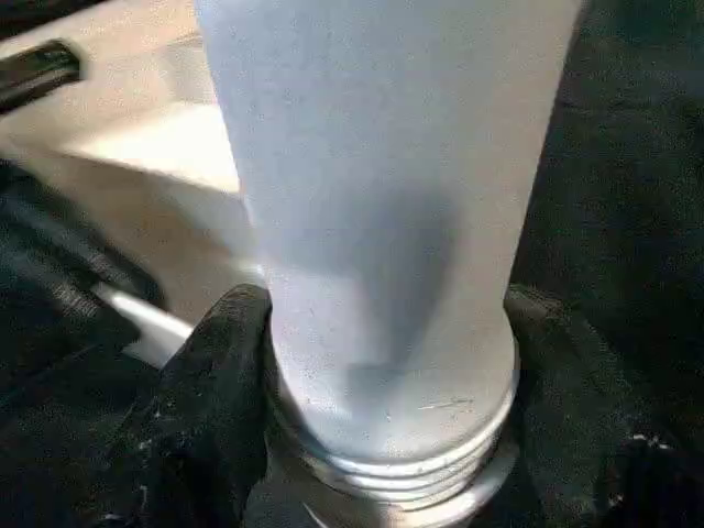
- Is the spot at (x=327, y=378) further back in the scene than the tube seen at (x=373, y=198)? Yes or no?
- yes
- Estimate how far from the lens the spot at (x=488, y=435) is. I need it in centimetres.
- 7.6 cm
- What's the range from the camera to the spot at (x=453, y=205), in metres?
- 0.053 m
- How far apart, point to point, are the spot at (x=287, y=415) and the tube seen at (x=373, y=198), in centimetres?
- 4.7 cm
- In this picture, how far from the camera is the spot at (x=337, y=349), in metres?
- 0.068 m
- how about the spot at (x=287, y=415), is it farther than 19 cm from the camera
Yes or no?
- no
